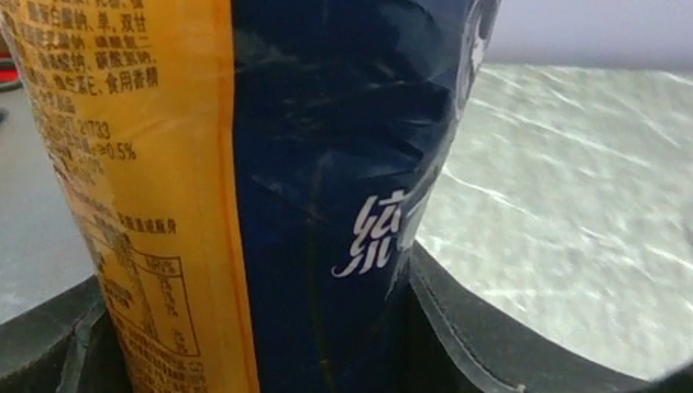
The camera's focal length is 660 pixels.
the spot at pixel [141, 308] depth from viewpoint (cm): 8.6
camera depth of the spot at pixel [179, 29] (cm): 6.1
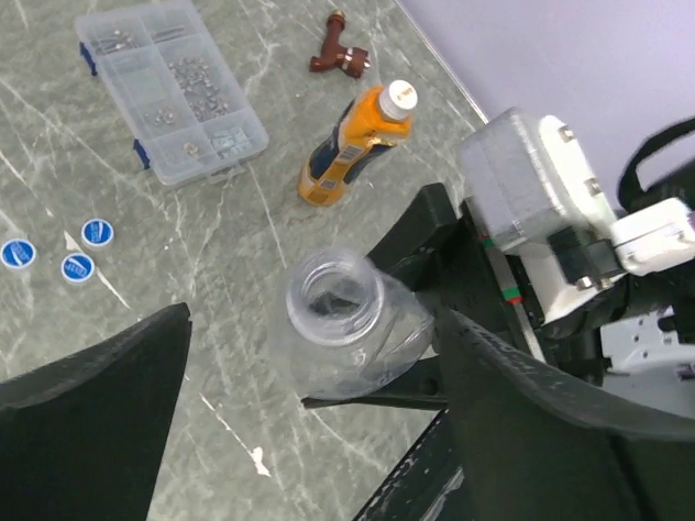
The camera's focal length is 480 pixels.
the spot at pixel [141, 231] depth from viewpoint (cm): 50.3
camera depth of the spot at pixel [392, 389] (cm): 22.2
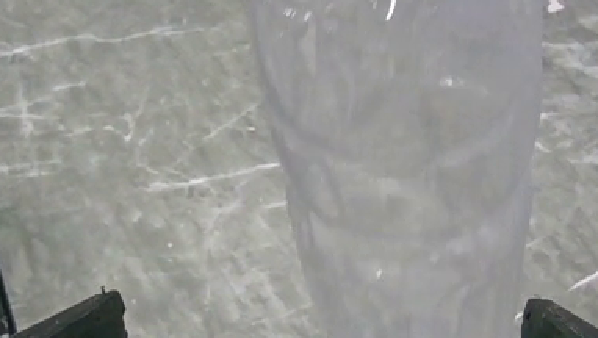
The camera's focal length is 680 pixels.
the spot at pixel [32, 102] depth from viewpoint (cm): 54.6
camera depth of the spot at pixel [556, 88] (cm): 45.4
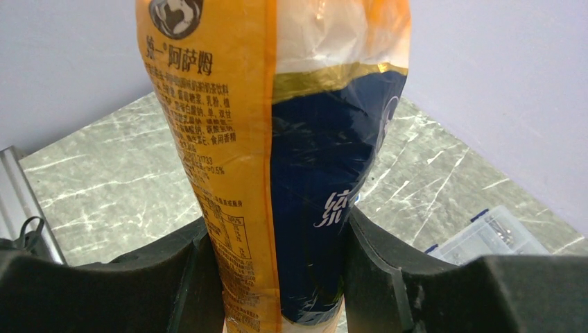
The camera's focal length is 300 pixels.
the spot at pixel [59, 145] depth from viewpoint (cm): 58.5
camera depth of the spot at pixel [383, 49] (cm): 6.8
